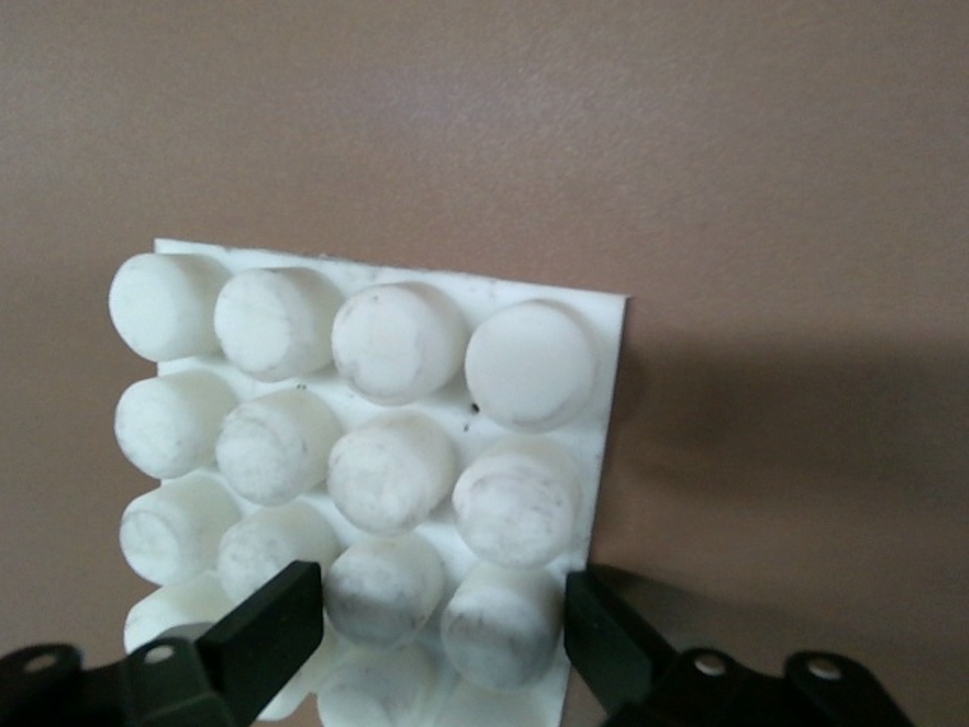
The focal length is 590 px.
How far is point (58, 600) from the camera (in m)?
0.209
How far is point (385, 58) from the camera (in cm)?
13.8
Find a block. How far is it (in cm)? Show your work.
Pixel: (395, 427)
Opposite edges: (140, 470), (591, 522)
Span in the image = sqrt((591 - 140)^2 + (522 - 470)^2) = 454 px
True span ≈ 11.7 cm
Distance from the camera = focal length * true span / span in the image = 590 * 11.7 / 454 = 15.2 cm
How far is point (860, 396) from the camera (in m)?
0.124
